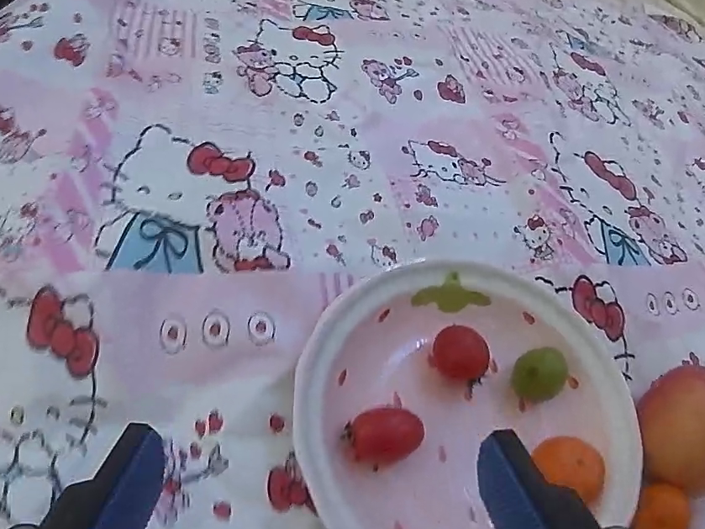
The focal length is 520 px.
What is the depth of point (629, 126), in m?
0.446
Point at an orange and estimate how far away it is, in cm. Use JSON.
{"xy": [565, 460], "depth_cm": 22.5}
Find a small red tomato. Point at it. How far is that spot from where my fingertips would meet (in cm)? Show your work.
Where the fingertips would meet: pixel (318, 434), depth ≈ 13.1 cm
Small red tomato: pixel (383, 434), depth ≈ 23.5 cm
Forward = object depth - fingertip depth = 23.5 - 13.1 = 10.4 cm
Right of the fingertips ≈ 3.0 cm
Down from the fingertips ≈ 2.8 cm
Straight-line distance = sqrt(forward^2 + right^2 + down^2) = sqrt(10.4^2 + 3.0^2 + 2.8^2) = 11.2 cm
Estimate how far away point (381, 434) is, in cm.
23.5
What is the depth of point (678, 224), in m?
0.368
